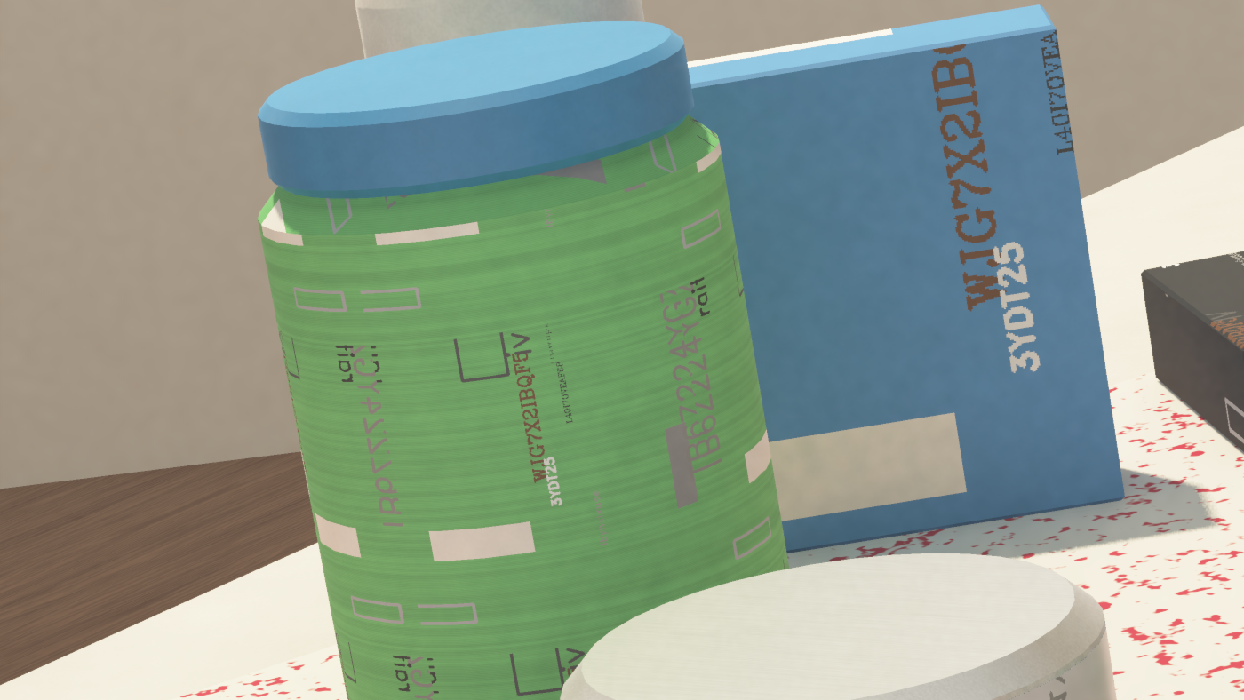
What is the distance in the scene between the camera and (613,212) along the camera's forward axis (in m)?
0.76

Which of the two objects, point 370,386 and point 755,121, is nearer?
point 370,386

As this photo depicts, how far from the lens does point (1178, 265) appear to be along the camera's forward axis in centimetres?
95.9

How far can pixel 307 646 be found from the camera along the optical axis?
0.88 metres

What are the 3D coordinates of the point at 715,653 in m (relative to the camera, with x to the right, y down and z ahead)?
(0.014, 0.047, 0.698)

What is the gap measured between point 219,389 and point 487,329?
345.0 centimetres

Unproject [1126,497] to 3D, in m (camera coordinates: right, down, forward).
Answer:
(0.098, 0.029, 0.879)

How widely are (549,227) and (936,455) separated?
14.4 centimetres

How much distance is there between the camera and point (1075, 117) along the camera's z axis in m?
4.00

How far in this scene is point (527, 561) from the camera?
0.77m

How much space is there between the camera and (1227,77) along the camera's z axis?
3.97m

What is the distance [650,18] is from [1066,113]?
10.476ft

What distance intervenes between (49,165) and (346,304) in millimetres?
3435

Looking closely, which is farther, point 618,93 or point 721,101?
point 721,101

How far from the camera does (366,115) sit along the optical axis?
0.76 metres

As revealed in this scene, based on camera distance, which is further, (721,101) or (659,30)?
(721,101)

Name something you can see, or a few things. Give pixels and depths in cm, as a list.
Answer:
- jar [513,352]: 76.1 cm

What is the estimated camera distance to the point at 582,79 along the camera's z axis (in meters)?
0.76
